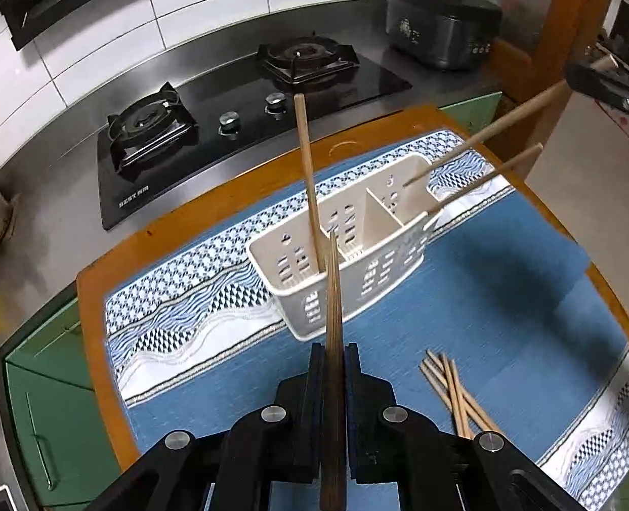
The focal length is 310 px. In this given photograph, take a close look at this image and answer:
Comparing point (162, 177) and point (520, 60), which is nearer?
point (162, 177)

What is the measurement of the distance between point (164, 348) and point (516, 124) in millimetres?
1108

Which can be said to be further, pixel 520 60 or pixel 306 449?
pixel 520 60

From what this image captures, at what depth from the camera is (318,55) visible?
2.212 ft

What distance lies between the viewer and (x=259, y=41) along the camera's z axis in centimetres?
78.5

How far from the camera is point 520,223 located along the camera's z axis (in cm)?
40.7

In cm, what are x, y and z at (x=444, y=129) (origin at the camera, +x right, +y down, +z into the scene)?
(24.5, -24.8, 53.0)

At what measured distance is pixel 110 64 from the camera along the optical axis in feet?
1.965

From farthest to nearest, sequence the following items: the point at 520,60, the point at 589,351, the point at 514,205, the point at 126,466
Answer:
1. the point at 520,60
2. the point at 514,205
3. the point at 589,351
4. the point at 126,466

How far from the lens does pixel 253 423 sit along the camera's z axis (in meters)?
0.073

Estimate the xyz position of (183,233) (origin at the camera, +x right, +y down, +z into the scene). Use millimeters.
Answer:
(-202, -35, 453)

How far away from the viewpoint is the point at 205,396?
0.323 metres

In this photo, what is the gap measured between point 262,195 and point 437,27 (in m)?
0.627

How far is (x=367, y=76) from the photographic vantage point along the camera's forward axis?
681 mm

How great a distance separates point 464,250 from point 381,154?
0.693 feet

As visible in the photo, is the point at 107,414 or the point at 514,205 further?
the point at 514,205

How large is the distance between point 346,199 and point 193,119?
19.79 inches

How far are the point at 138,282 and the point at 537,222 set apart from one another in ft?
2.032

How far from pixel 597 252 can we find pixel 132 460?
190.4cm

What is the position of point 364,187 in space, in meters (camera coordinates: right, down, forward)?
(0.047, -0.065, 0.290)

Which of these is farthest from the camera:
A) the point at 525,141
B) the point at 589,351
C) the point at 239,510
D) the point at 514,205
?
the point at 525,141

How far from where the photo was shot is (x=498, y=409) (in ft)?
0.956

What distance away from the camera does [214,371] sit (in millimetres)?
337
